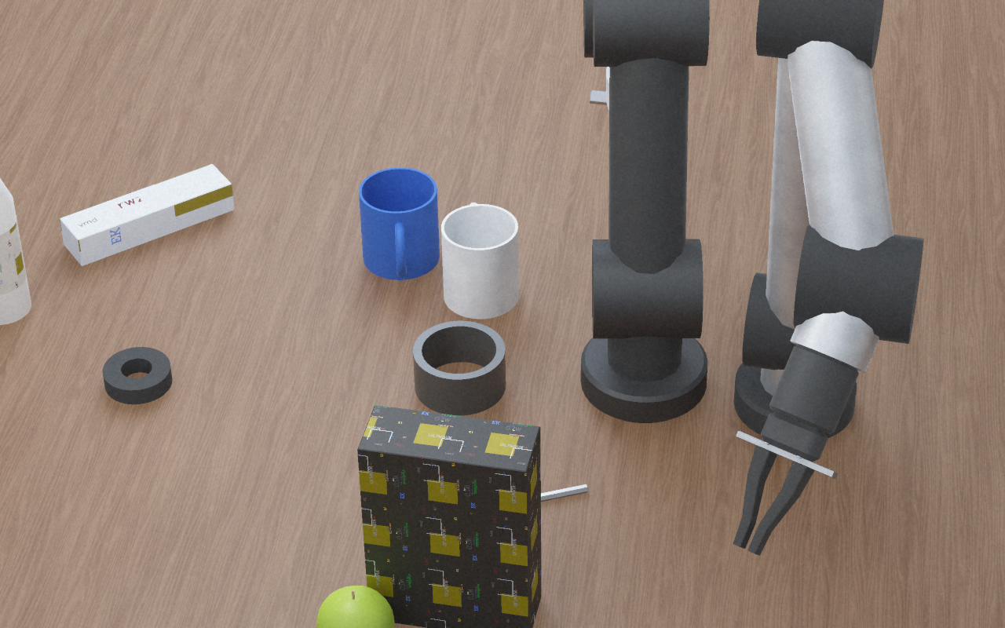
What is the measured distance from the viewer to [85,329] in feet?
8.41

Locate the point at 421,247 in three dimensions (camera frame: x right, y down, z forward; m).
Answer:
(-0.088, -0.071, 2.603)

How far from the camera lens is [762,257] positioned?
2.64 metres

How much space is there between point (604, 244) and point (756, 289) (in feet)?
0.51

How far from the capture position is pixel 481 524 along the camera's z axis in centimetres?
211.7

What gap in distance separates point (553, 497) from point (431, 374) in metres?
0.19

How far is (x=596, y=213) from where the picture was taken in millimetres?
2710

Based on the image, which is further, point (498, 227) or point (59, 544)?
point (498, 227)

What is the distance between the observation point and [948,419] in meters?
2.43

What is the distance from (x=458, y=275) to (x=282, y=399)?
23.1cm

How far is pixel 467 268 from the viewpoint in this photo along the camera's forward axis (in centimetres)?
252.6

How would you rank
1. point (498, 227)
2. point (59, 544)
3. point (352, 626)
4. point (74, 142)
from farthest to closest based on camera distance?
point (74, 142)
point (498, 227)
point (59, 544)
point (352, 626)

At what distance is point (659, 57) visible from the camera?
89.31 inches

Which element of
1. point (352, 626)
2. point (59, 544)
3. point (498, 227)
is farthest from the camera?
point (498, 227)

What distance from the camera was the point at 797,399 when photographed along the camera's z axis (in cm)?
208.9

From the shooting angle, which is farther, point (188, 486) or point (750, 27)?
point (750, 27)

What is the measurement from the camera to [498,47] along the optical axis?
9.788 ft

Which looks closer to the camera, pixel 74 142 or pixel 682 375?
pixel 682 375

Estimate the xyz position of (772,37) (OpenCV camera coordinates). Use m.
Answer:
(0.234, -0.239, 2.087)

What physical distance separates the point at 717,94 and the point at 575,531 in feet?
2.54

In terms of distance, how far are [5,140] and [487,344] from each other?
71.6cm

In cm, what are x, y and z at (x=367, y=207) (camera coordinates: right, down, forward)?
(-14.5, -11.4, 257.9)

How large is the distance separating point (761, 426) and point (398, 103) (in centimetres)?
71.8
